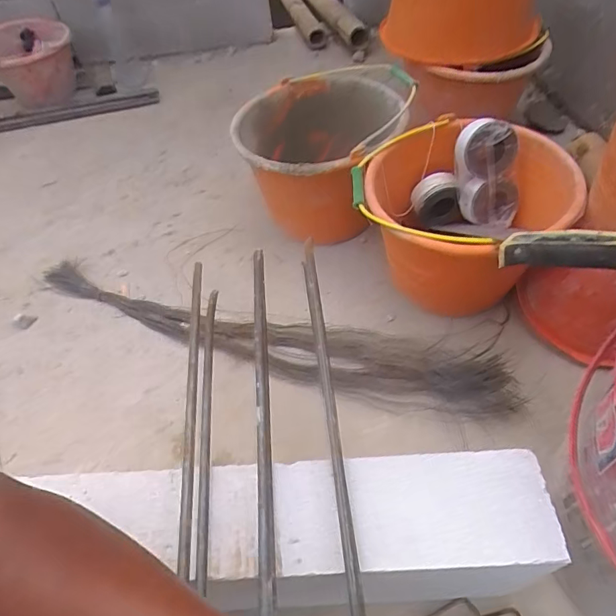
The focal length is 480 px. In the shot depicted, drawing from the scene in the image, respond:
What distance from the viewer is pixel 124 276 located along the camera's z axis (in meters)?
1.001

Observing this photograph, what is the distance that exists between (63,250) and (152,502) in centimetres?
80.7

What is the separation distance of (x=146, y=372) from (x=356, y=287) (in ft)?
1.328

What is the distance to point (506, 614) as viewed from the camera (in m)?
0.559

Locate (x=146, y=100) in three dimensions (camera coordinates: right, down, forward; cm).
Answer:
(-49.3, -63.2, 145.4)

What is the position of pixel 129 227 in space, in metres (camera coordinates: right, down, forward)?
(-0.424, -0.191, 1.133)

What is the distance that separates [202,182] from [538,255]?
2.964 ft

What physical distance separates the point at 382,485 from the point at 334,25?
155.8 centimetres

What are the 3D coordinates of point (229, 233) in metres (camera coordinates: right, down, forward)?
(-0.170, -0.160, 1.025)

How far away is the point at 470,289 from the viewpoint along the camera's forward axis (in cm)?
78.1

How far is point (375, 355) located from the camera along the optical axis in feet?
2.561

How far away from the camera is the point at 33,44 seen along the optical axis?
1.652 meters

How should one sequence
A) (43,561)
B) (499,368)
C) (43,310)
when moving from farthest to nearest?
1. (43,310)
2. (499,368)
3. (43,561)

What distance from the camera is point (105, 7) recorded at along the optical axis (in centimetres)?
148.7

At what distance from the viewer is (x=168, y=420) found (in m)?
0.757

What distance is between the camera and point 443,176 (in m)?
0.819

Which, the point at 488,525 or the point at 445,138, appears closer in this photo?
the point at 488,525

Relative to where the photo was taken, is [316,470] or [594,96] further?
[594,96]

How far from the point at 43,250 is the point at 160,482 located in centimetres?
82.7

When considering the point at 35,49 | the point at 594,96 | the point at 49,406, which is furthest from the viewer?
the point at 35,49

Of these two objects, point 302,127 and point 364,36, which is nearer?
point 302,127

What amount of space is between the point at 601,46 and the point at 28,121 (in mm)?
1524

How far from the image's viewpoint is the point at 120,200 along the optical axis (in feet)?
3.959
